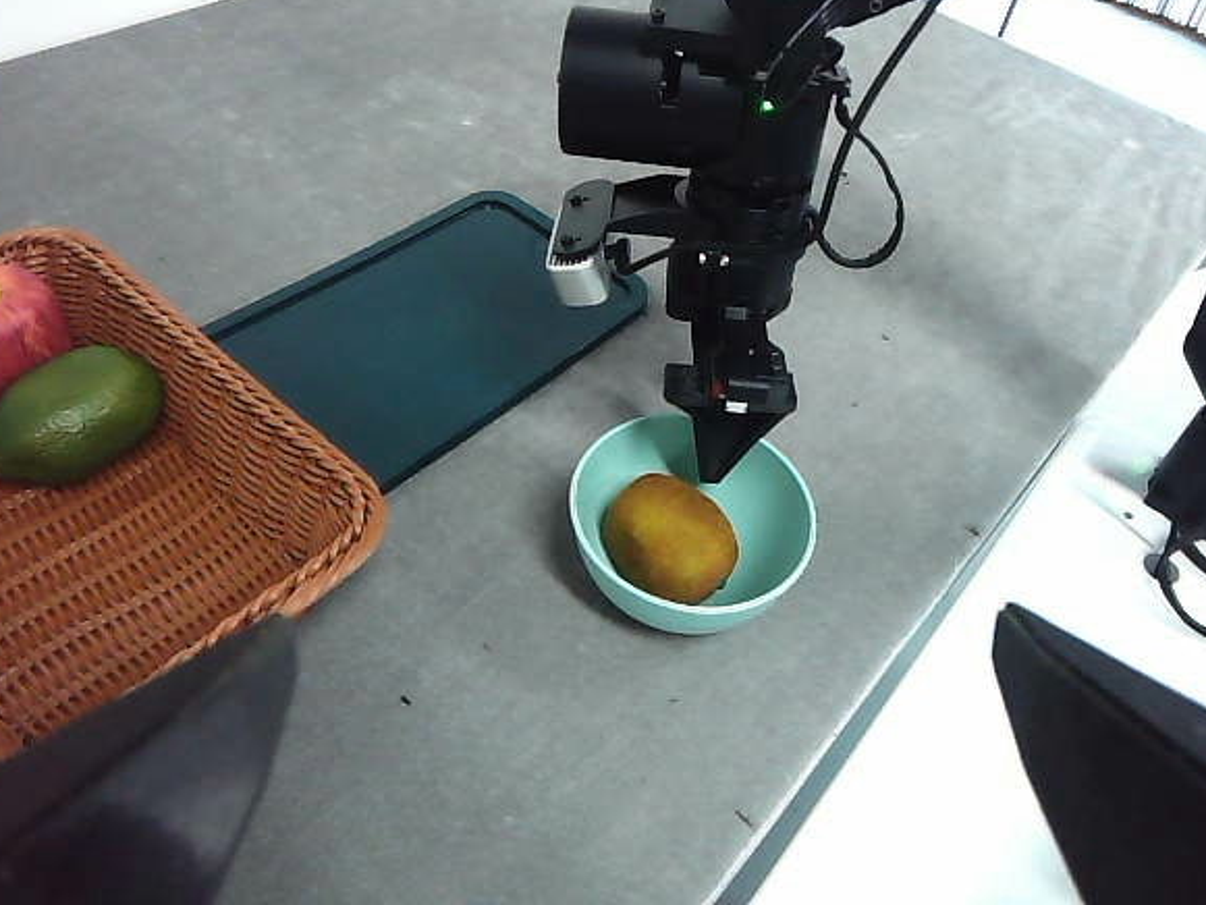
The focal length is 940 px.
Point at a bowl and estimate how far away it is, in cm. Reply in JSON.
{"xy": [764, 499], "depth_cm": 48.9}
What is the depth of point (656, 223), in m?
0.434
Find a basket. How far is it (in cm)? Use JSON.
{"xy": [233, 519], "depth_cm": 46.7}
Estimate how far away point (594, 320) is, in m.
0.610
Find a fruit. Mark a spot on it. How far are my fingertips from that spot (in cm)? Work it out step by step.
Where the fingertips would meet: pixel (656, 635), depth ≈ 12.3 cm
Fruit: pixel (667, 536), depth ≈ 45.7 cm
Ahead = object depth − fingertip depth = 45.7 − 12.3 = 33.4 cm
Right of the fingertips ≈ 0.8 cm
Down from the fingertips ≈ 3.2 cm
Straight-line distance = √(ahead² + right² + down²) = √(33.4² + 0.8² + 3.2²) = 33.6 cm
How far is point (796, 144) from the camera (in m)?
0.390
